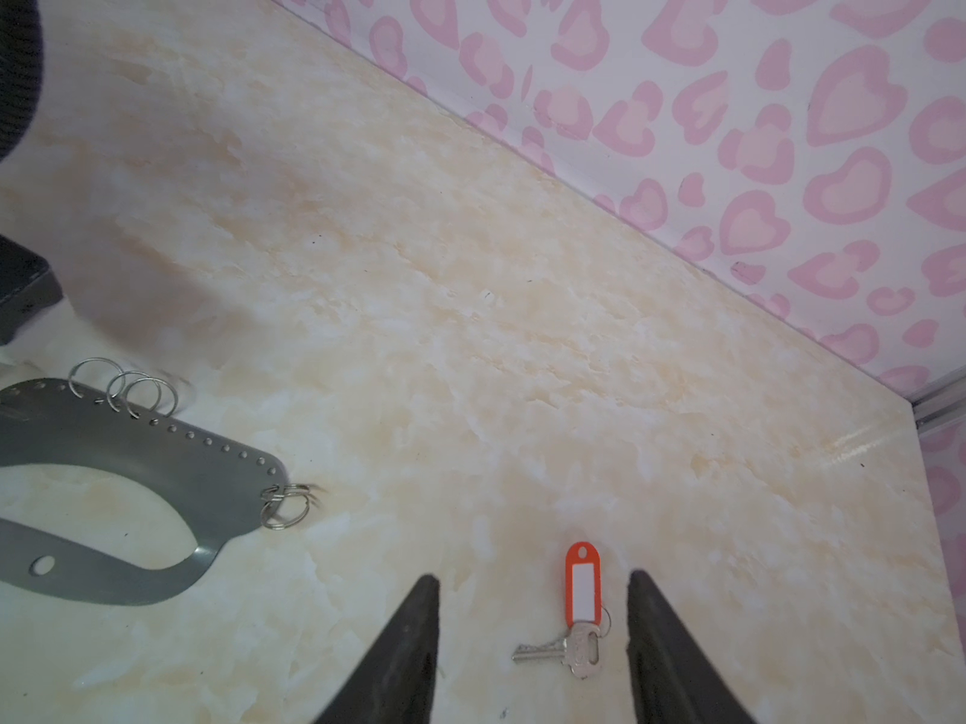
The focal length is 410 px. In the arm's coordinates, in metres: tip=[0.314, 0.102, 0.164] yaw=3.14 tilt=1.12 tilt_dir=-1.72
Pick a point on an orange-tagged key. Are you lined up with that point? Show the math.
Orange-tagged key: pixel (581, 589)
Spot straight below the gripper: (443, 645)
Error right in the image ~ 0.077 m
Error up in the image ~ 0.026 m
Image right, in the arm's axes = (cos(yaw), sin(yaw)) = (cos(3.14), sin(3.14)) = (-1.000, 0.002)
Image up, in the arm's axes = (-sin(yaw), cos(yaw)) = (-0.002, -1.000)
Move = error right * image right + error up * image up = 0.077 * (-1.000, 0.002) + 0.026 * (-0.002, -1.000) = (-0.077, -0.026) m
Target = tip + move = (0.314, 0.102) + (-0.077, -0.026) = (0.237, 0.076) m
Length of the move = sqrt((-0.077)**2 + (-0.026)**2) = 0.081 m
Lined up (within 0.02 m)? 0.081 >= 0.02, so no
